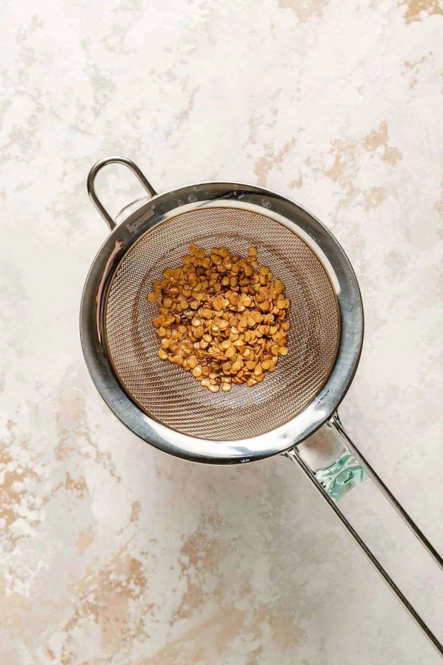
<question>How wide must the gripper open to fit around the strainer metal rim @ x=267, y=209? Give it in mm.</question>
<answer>Something like 115 mm.</answer>
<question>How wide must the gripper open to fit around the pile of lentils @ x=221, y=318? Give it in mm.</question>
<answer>Something like 63 mm.</answer>
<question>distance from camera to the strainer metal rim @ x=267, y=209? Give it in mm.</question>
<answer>Its depth is about 320 mm.</answer>
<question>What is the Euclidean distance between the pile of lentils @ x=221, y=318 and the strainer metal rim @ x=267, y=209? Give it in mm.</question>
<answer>59 mm or so.</answer>
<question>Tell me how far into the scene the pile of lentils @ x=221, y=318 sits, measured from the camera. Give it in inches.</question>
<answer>Its depth is about 14.1 in.</answer>
